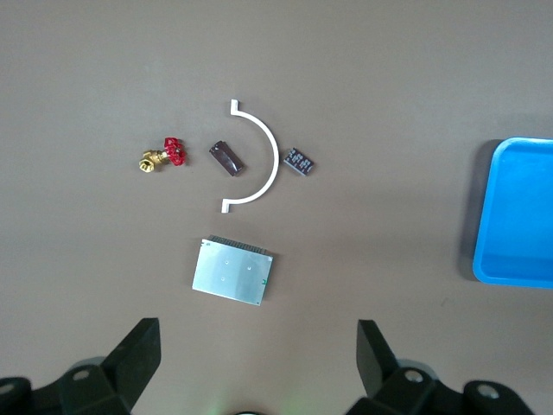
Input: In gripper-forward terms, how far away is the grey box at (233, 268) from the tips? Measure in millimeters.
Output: Estimated 434 millimeters.
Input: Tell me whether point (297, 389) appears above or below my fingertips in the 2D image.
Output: Point (297, 389) appears below the fingertips in the 2D image.
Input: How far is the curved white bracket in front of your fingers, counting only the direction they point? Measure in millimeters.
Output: 439 millimeters ahead.
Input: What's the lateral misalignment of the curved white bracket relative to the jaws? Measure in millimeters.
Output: Just about 83 millimeters to the left.
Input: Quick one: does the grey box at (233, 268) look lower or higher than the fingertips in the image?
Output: In the image, the grey box at (233, 268) appears higher than the fingertips.
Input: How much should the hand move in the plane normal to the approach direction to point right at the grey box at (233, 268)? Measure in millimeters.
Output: Move 72 millimeters to the left and 79 millimeters down.
